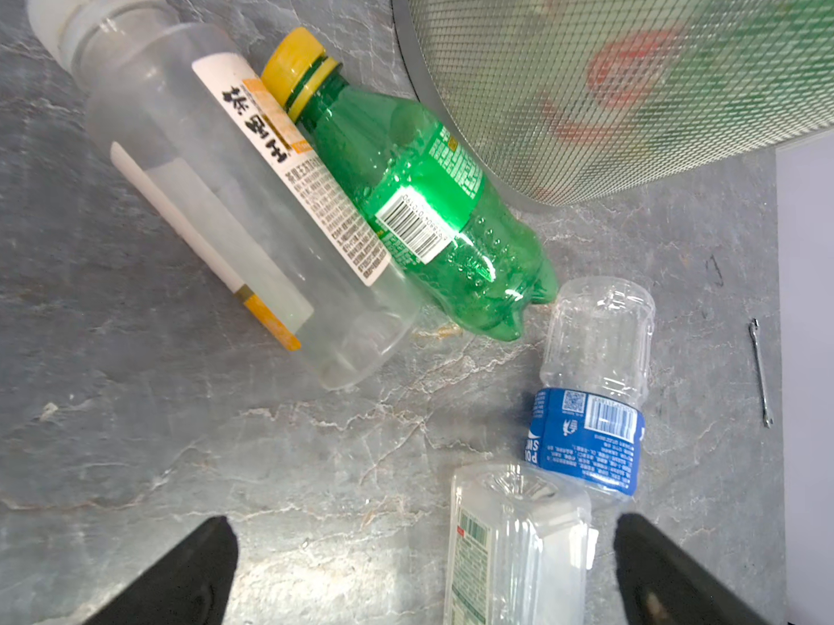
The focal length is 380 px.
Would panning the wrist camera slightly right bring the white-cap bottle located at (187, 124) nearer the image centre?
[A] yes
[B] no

[B] no

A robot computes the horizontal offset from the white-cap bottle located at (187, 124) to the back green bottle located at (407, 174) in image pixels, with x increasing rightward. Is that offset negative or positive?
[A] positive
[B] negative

[A] positive

